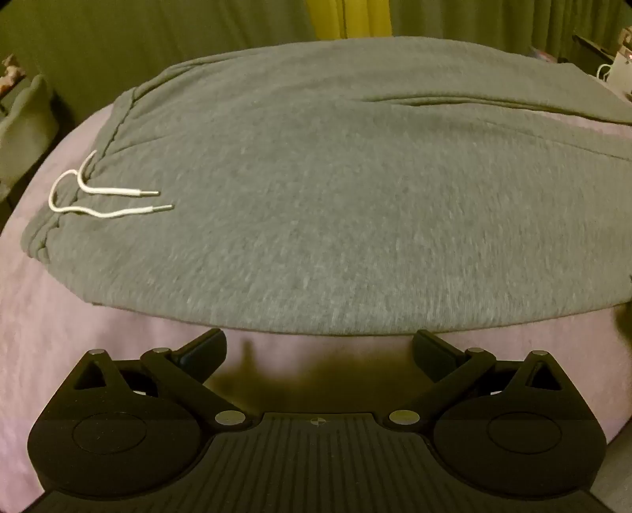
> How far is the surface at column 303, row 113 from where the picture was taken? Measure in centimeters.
25.5
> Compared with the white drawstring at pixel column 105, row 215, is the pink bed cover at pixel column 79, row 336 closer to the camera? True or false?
True.
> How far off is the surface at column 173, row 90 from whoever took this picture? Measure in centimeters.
33.9
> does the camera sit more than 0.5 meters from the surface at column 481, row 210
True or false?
False.
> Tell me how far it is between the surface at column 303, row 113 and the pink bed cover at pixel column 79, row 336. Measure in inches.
11.3
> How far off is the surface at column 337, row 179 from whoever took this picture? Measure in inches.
9.0
